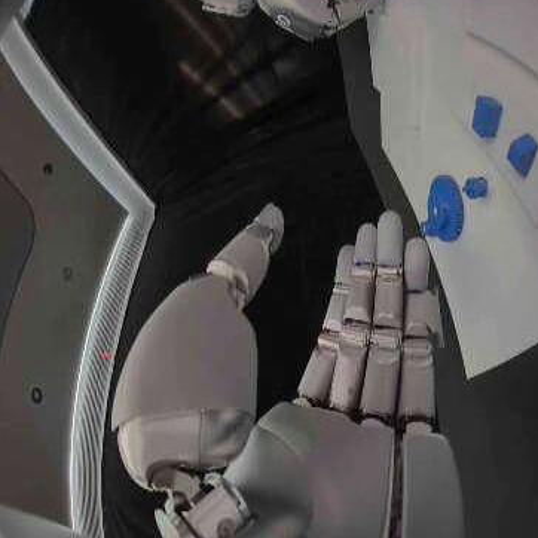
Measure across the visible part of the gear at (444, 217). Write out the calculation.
Physical size: about 5.7 cm
Opposite edges: (444, 176), (444, 241)
Size in the image = 241 - 176 = 65 px
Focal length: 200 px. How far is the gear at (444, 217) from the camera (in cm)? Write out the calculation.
Depth = focal length * physical size / size in the image = 200 * 5.7 / 65 = 17.5 cm
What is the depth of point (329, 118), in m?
0.91
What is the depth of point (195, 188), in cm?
117.5
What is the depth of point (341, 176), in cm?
76.5
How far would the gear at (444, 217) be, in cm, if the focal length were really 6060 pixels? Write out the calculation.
Depth = focal length * physical size / size in the image = 6060 * 5.7 / 65 = 531.4 cm
